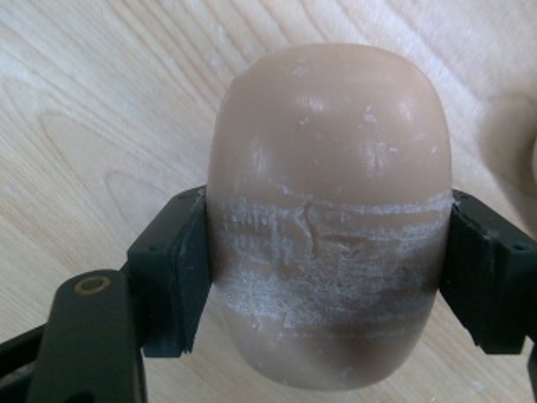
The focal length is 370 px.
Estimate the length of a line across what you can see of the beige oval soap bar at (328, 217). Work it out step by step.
True span ≈ 5.4 cm
Edges: (208, 217), (448, 217)
Span in pixels = 448 - 208 = 240 px
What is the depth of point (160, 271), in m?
0.068
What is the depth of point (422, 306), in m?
0.086
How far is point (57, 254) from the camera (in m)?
0.151
